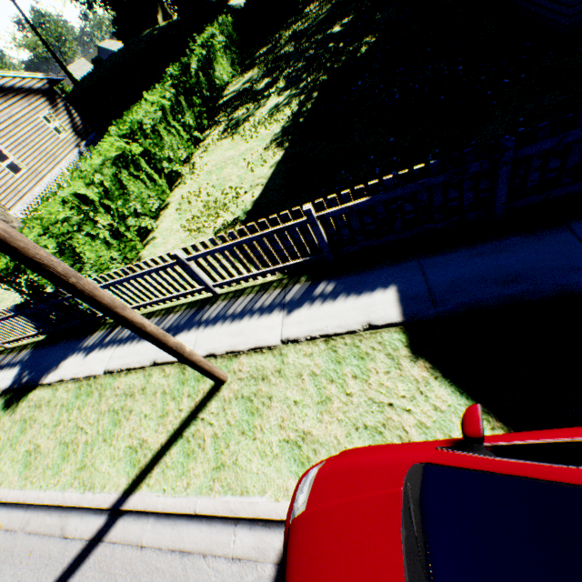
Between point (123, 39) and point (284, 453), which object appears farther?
point (123, 39)

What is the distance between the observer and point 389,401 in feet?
11.0

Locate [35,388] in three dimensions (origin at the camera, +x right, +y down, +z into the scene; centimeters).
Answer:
(-580, 222, 660)

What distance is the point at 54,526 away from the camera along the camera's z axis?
4.38 m

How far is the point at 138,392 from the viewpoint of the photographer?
515cm

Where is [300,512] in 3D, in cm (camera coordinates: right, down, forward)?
(8, 182, 239)

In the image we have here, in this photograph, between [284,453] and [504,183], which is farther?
[504,183]

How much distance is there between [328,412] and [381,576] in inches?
69.8

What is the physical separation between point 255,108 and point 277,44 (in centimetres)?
996

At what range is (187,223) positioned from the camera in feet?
28.3

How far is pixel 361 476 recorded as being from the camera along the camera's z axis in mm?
2201

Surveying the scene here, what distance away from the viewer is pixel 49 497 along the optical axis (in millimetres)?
4582

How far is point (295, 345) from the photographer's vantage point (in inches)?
172

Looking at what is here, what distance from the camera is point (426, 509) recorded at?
1870mm

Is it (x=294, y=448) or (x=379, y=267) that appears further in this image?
(x=379, y=267)

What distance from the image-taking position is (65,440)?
5191 millimetres

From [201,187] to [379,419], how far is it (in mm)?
9147

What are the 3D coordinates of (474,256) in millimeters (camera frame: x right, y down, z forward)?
(2526, -470, 4012)

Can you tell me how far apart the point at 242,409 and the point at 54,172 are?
23553 mm

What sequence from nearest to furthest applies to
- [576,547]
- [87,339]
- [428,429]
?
[576,547], [428,429], [87,339]

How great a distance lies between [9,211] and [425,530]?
23499mm

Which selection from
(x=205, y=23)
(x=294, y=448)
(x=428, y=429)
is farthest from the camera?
(x=205, y=23)

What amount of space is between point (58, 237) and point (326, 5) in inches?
932
